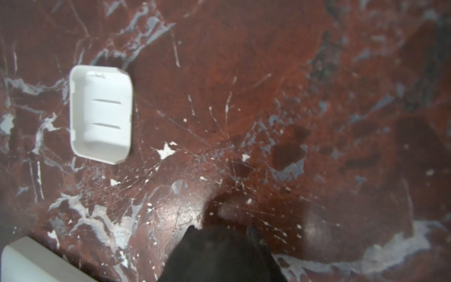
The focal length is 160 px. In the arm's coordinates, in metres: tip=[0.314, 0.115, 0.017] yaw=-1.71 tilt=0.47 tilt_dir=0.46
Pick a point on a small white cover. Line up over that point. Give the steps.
Small white cover: pixel (101, 114)
Going straight down, the gripper lands at: (220, 226)
Gap right in the image ~ -0.079 m
Gap up in the image ~ 0.067 m
Image right, in the arm's axes = (cos(yaw), sin(yaw)) = (cos(-1.71), sin(-1.71)) = (-0.139, -0.990)
Image up, in the arm's axes = (-sin(yaw), cos(yaw)) = (0.990, -0.139)
Move = gap right * image right + gap up * image up = -0.079 * (-0.139, -0.990) + 0.067 * (0.990, -0.139) = (0.077, 0.069) m
Goal = tip + move = (0.314, 0.115) + (0.077, 0.069) = (0.391, 0.184) m
Distance to move = sqrt(0.077**2 + 0.069**2) = 0.103 m
Lined up before the move (within 0.02 m)? 0.103 >= 0.02, so no
